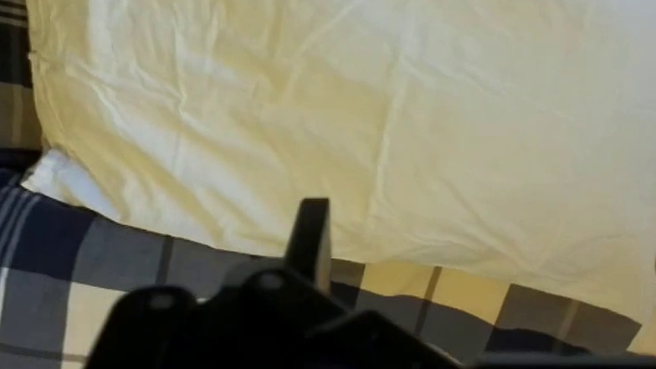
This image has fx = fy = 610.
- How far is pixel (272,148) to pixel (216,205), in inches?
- 3.4 in
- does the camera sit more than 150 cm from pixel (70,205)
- no
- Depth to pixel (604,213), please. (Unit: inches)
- 19.7 in
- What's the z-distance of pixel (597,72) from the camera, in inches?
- 17.1 in
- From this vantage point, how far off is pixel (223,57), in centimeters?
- 51.4 cm
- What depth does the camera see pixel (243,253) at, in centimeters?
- 60.9 cm
